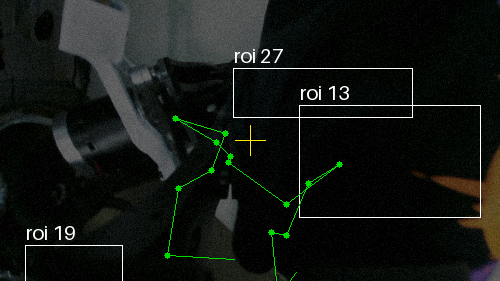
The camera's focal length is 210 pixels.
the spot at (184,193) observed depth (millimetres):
66
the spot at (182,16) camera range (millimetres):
250
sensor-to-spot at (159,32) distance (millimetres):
278
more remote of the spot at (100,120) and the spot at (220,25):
spot at (220,25)
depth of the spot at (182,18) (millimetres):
250
